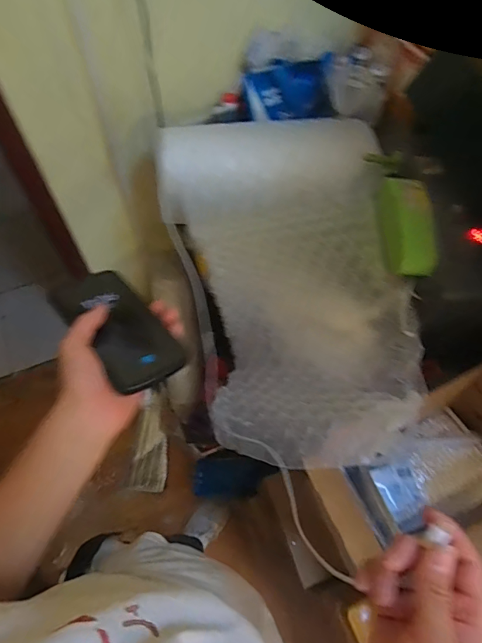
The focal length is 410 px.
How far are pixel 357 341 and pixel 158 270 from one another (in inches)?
27.45

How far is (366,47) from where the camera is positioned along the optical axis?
883mm

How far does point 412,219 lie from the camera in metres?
0.609

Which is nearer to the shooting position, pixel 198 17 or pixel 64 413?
pixel 64 413

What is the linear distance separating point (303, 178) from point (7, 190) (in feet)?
4.640

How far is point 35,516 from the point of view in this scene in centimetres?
34.8

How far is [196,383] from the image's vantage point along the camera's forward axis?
4.193 feet

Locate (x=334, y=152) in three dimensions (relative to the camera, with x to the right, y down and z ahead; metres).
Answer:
(0.173, -0.312, 0.760)

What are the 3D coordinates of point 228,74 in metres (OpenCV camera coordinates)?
(-0.026, -0.514, 0.856)

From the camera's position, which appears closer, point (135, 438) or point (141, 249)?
point (141, 249)

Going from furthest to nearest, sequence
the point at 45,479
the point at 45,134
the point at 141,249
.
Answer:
the point at 141,249, the point at 45,134, the point at 45,479

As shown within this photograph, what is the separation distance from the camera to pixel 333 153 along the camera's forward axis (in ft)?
2.489

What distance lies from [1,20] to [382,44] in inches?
28.89

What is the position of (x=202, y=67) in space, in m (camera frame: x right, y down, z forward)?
(-0.077, -0.502, 0.811)

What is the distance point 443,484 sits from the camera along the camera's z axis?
720 mm

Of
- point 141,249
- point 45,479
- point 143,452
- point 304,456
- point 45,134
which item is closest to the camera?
point 45,479

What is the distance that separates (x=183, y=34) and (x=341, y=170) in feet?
1.227

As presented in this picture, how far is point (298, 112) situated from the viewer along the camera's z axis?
86.8 centimetres

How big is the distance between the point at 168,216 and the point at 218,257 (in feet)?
0.480

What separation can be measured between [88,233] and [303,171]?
1.913 ft

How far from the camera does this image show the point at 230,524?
1274 mm

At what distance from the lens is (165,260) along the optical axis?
1.202 metres
